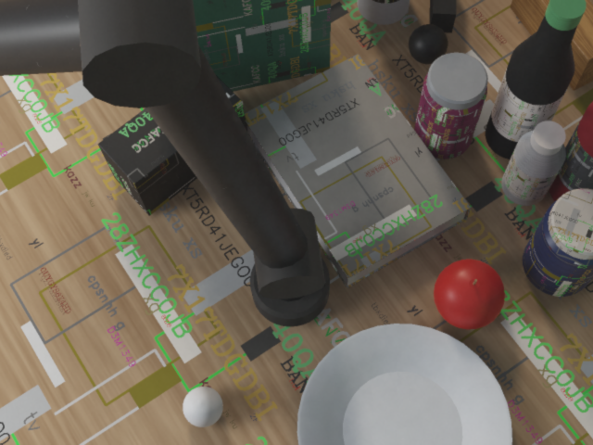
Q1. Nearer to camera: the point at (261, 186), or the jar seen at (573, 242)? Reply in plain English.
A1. Pretty sure it's the point at (261, 186).

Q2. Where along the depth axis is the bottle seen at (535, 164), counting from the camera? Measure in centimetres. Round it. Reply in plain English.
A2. Roughly 84 centimeters from the viewpoint.

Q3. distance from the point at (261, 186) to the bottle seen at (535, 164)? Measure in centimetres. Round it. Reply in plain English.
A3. Roughly 34 centimeters.

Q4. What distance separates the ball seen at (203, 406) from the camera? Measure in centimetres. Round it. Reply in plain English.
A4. Approximately 81 centimeters.

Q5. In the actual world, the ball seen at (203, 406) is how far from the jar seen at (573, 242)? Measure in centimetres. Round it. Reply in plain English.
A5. Close to 36 centimeters.

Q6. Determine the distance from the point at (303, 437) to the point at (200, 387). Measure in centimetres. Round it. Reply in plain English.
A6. 11 centimeters

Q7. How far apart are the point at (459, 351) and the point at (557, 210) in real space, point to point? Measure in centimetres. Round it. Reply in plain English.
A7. That's roughly 16 centimeters.

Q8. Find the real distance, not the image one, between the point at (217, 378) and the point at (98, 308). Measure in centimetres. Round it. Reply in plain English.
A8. Estimated: 14 centimeters.

